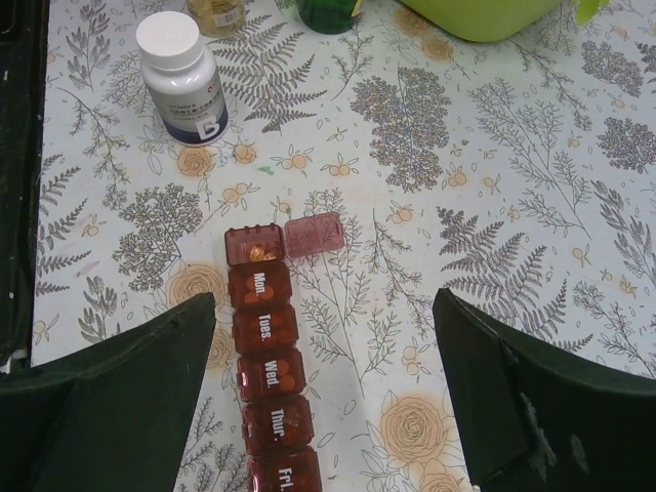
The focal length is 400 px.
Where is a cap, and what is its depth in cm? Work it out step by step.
Location: (169, 41)
Edge pixels: (140, 50), (199, 31)
Span in the image = sqrt((199 - 140)^2 + (50 - 31)^2) = 62 px
Physical span ≈ 3.8 cm
Depth = focal length * physical span / span in the image = 400 * 3.8 / 62 = 24.5 cm
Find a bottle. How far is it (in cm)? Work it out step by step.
Location: (178, 66)
Edge pixels: (149, 89), (216, 67)
Span in the image = sqrt((216 - 149)^2 + (89 - 67)^2) = 71 px
Physical span ≈ 4.7 cm
Depth = focal length * physical span / span in the image = 400 * 4.7 / 71 = 26.5 cm
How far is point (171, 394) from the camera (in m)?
0.11
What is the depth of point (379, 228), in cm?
30.8
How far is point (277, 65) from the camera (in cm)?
35.9
